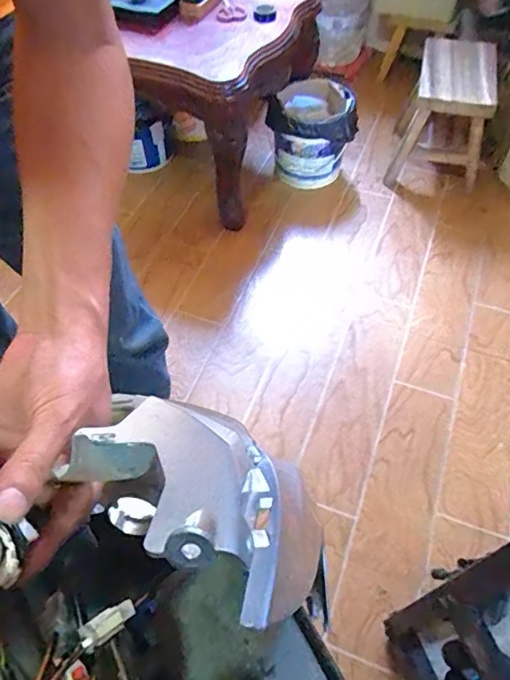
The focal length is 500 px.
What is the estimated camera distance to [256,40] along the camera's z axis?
1.227m

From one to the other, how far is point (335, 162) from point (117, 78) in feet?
4.065

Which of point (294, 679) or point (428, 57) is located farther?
point (428, 57)

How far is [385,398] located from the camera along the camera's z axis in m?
1.222

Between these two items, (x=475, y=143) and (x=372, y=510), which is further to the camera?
(x=475, y=143)

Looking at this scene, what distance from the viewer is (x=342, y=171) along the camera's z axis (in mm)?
1588

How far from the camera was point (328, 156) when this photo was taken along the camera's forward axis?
1.433m

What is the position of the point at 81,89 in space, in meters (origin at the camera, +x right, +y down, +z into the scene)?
(-0.121, -0.174, 0.351)

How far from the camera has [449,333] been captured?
50.95 inches

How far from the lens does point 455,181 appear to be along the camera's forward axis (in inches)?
60.22

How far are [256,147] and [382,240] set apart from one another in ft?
1.717

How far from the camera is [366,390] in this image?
122.4 cm

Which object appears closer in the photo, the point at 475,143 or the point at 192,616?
the point at 192,616

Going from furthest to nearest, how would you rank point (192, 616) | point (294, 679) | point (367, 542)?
point (367, 542)
point (192, 616)
point (294, 679)

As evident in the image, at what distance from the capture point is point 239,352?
1304 millimetres

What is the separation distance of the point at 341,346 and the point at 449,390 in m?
0.281

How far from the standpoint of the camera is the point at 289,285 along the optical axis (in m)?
1.440

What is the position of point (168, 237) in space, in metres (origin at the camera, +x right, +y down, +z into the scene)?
(-0.271, -0.322, 1.589)

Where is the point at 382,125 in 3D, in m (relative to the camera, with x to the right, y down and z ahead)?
(0.425, -0.713, 1.678)

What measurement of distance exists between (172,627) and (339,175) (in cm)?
144.7

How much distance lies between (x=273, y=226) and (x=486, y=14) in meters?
0.787

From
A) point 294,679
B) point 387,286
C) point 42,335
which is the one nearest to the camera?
point 294,679

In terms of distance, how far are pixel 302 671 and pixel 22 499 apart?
7.30 inches
